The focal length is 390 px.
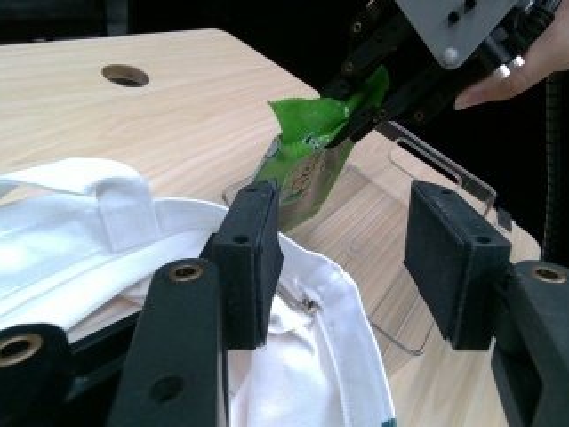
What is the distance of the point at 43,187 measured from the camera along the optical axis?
163 mm

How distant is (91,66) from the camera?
447mm

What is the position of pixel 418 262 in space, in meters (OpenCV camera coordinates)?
(0.037, 0.013, 0.103)

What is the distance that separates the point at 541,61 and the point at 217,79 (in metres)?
0.41

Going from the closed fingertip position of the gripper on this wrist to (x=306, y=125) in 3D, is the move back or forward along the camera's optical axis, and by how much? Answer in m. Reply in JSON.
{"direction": "forward", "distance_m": 0.111}

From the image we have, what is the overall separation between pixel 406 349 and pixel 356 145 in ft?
0.97

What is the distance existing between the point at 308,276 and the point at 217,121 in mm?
294

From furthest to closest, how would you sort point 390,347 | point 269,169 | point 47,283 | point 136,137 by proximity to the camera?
point 136,137, point 390,347, point 269,169, point 47,283

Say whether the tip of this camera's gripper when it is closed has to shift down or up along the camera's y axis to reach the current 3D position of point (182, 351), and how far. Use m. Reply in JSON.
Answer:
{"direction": "down", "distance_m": 0.018}

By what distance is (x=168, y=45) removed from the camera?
547mm

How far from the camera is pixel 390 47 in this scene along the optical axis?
0.21 m

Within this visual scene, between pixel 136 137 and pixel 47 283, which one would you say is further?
pixel 136 137

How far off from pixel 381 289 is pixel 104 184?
0.25m

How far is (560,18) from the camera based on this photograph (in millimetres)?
181

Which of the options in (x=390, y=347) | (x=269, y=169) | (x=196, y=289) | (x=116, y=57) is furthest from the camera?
(x=116, y=57)

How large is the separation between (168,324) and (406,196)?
44.4cm

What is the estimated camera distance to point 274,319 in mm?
203

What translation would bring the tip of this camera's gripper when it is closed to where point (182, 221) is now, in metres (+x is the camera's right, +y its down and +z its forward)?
(-0.072, 0.002, 0.096)

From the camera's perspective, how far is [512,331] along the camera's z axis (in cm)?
6.9

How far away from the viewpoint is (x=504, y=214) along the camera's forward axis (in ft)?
1.67

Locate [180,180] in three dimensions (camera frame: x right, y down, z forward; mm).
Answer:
(-94, -30, 363)

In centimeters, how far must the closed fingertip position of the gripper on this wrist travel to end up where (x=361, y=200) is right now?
33.2

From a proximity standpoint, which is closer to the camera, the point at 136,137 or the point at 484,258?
the point at 484,258

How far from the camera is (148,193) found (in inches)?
7.41

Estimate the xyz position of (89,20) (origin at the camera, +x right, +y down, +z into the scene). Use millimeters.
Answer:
(-485, -484, 1008)

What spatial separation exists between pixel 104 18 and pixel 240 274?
3.878 feet

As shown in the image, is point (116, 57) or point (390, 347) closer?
point (390, 347)
